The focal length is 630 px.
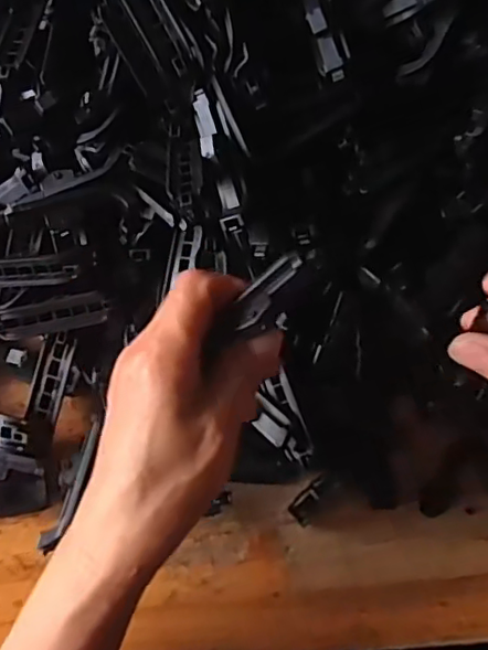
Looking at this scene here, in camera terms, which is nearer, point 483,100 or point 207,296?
point 207,296

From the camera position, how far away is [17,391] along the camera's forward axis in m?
0.36

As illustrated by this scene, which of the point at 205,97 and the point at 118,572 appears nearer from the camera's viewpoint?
the point at 118,572

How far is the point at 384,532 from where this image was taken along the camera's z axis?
36.2 cm

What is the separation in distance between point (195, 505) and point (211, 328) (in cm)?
6.9

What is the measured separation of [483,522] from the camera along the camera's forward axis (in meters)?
0.37

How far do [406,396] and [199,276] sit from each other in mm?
163

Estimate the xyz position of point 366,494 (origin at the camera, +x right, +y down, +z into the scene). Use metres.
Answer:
(0.062, 0.086, 0.365)

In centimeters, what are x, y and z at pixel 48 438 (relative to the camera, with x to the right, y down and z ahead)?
(-10.8, 6.1, 34.6)

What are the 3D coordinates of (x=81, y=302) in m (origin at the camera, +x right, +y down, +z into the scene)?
(-0.088, -0.012, 0.333)

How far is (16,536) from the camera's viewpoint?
1.107 feet

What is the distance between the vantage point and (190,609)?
0.34 m

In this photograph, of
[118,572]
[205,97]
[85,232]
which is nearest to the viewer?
[118,572]

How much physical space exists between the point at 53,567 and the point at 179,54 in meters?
0.24

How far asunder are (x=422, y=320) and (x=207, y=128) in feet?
0.53

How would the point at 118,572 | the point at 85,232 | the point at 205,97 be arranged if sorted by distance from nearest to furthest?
the point at 118,572, the point at 205,97, the point at 85,232

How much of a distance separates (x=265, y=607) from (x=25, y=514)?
0.13 meters

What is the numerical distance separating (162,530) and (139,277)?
147 mm

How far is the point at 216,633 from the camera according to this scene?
33.6cm

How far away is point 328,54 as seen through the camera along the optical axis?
0.32m

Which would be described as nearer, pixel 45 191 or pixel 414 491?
pixel 45 191

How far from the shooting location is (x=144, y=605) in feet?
1.09

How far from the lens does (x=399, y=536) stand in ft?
1.19
